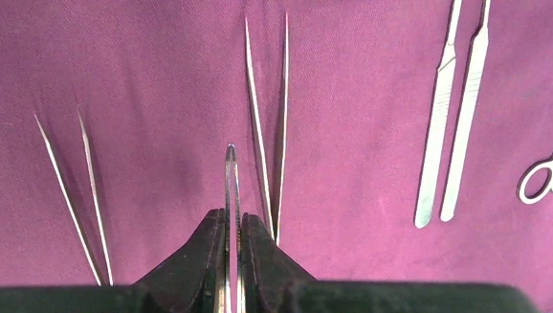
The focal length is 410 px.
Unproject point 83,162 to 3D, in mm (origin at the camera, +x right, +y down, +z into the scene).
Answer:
(-73, 2, 150)

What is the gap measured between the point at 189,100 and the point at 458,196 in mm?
169

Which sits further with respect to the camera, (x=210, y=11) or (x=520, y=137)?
(x=520, y=137)

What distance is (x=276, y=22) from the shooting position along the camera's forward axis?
0.160 meters

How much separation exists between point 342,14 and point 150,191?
0.105 metres

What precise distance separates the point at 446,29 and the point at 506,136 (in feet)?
0.271

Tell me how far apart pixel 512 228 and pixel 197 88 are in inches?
9.12

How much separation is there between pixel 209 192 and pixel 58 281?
0.074 metres

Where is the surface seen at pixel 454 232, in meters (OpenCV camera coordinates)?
(0.107, 0.046, 0.258)

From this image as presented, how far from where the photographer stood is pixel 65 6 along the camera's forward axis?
12.8 cm

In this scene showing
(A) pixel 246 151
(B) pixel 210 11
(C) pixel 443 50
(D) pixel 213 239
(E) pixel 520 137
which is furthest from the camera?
(E) pixel 520 137

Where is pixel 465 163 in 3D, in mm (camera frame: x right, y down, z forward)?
(103, 4, 236)

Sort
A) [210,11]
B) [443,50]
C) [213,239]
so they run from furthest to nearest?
[443,50], [210,11], [213,239]

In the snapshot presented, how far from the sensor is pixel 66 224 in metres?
0.156

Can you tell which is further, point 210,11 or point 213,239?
point 210,11

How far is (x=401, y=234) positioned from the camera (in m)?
0.239

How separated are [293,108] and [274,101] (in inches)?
0.40

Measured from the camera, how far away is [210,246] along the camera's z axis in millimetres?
108

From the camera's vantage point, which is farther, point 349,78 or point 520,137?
point 520,137

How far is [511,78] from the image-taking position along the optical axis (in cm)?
22.4

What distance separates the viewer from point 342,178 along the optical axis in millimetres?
205

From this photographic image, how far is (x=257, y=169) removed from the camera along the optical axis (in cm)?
18.2

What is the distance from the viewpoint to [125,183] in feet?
0.523
